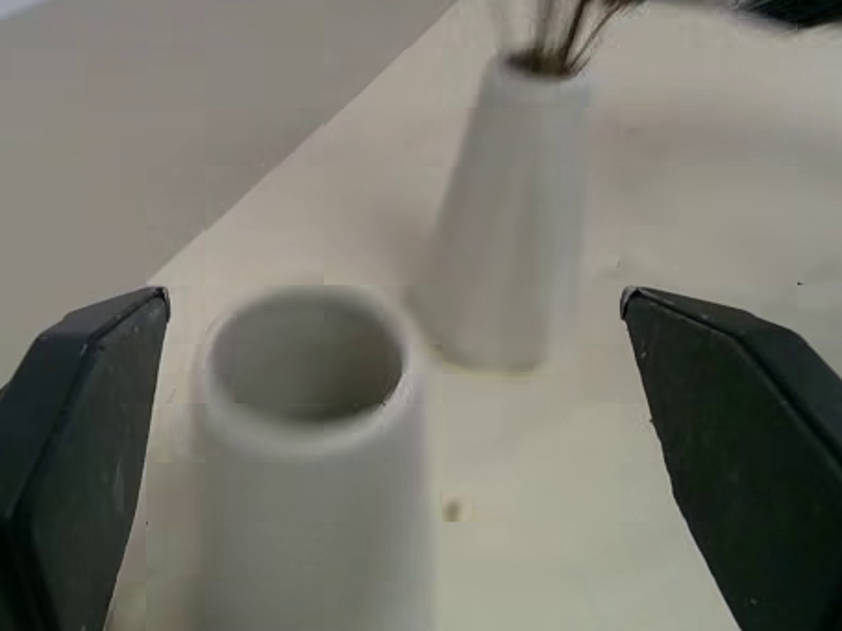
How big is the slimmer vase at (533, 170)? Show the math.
Real span ≈ 14.3 cm
Edge pixels: (466, 365), (571, 62)
Span in the image = √((571 − 466)² + (365 − 62)²) = 321 px
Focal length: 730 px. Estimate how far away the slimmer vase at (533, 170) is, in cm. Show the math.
Depth = focal length × real span ÷ span in the image = 730 × 14.3 ÷ 321 = 32.5 cm
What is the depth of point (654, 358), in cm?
9.5
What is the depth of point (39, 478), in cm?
6.2
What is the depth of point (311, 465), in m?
0.16
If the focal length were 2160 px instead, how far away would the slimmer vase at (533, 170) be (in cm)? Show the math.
Depth = focal length × real span ÷ span in the image = 2160 × 14.3 ÷ 321 = 96.2 cm
